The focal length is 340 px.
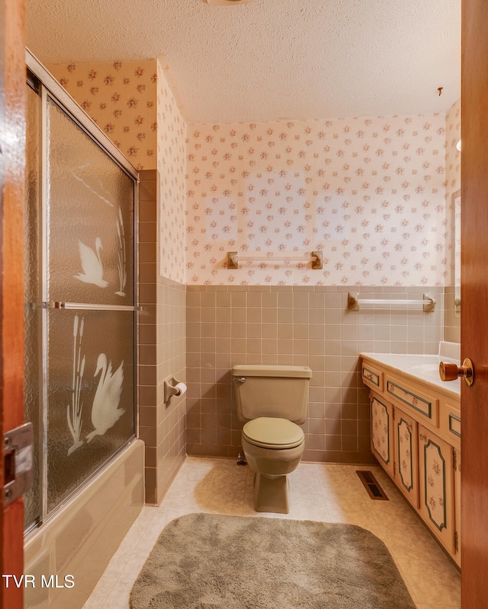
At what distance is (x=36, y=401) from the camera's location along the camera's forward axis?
107cm

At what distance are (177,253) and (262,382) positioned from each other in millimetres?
1043

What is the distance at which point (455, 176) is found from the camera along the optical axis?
225cm

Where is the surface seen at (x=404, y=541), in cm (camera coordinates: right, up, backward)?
(76, -112, -161)

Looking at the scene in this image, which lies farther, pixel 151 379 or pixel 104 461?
pixel 151 379

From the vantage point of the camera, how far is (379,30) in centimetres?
170

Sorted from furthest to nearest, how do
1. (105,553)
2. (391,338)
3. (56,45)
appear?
(391,338) > (56,45) > (105,553)

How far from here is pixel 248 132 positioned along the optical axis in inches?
98.7

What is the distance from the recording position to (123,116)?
1.92 metres

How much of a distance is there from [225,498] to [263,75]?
2.48 metres

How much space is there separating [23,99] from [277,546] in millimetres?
1822

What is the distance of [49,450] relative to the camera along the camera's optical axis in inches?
44.7

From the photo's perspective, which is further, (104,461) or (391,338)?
(391,338)

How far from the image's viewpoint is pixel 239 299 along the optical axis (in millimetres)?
2502

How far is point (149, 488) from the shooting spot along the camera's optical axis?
188 cm

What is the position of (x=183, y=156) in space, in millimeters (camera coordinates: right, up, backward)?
(-440, 1077, -2479)

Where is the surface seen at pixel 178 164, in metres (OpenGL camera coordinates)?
(-0.45, 0.97, -2.36)

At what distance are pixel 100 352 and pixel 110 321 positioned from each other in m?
0.17

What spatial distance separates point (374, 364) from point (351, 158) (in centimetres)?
146

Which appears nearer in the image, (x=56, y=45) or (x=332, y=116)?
(x=56, y=45)

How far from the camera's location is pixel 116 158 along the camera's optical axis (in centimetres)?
164

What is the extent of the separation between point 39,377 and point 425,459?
1623 millimetres

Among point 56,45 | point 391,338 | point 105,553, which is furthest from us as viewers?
point 391,338
